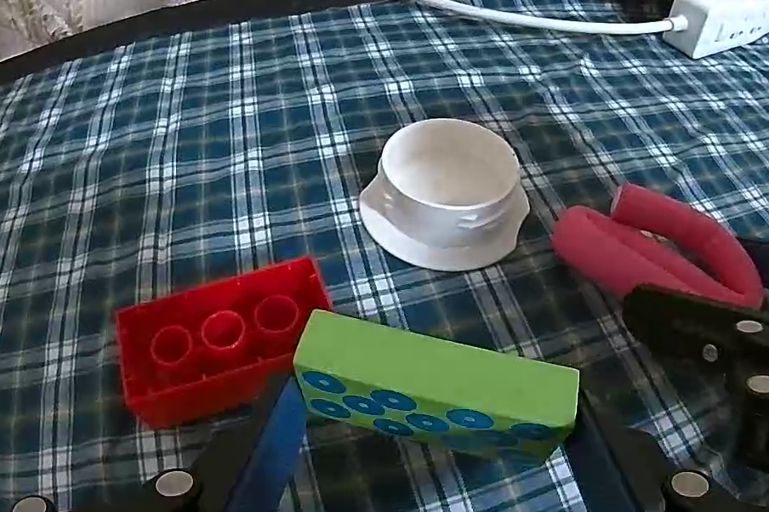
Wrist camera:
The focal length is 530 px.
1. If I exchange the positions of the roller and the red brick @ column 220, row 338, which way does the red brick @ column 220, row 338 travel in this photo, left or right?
Right
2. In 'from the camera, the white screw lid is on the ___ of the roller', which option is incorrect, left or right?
Right
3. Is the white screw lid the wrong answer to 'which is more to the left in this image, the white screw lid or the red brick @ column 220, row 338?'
Yes
